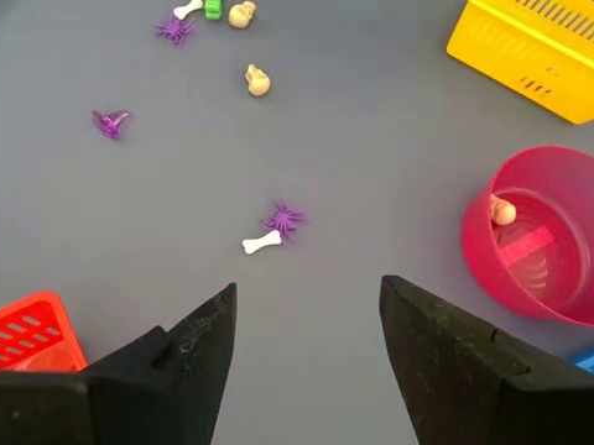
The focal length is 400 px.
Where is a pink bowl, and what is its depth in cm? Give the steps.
Pixel: (562, 235)
Endpoints: (558, 146), (558, 318)
Span in the image = 318 - 146 = 172 px
Physical span ≈ 11.6 cm
Distance = focal length × physical span / span in the image = 400 × 11.6 / 172 = 27.0 cm
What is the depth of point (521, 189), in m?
0.296
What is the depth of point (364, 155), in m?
0.296
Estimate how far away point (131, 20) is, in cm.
30.7
